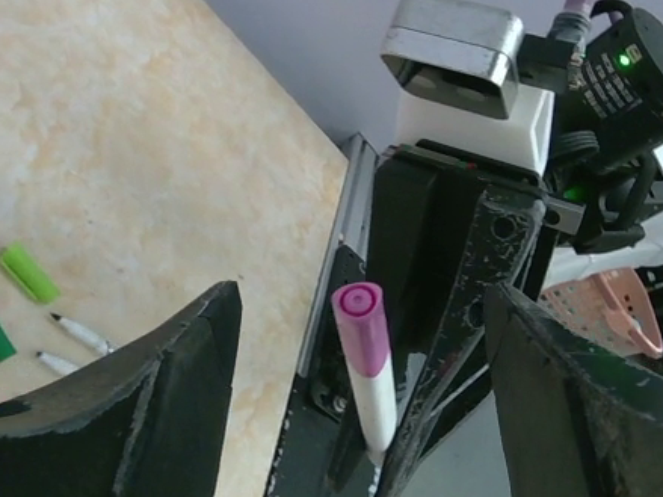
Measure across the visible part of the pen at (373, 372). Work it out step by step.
Physical span ≈ 1.1 cm
Endpoints: (351, 377), (391, 369)
Span in the image = √((391 - 351)² + (377 - 369)²) = 41 px
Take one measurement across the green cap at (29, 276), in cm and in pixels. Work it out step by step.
Physical span ≈ 3.9 cm
Endpoints: (6, 250), (50, 300)
Span in the image = √((50 - 6)² + (300 - 250)²) = 67 px
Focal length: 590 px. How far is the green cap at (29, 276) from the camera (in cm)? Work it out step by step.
Distance from the camera = focal length · physical span / span in the image = 590 · 3.9 / 67 = 34.3 cm
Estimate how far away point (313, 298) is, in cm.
58.9
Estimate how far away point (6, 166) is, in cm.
38.4
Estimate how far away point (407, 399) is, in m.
0.236
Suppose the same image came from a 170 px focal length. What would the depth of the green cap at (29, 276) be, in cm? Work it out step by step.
Distance from the camera = focal length · physical span / span in the image = 170 · 3.9 / 67 = 9.9 cm
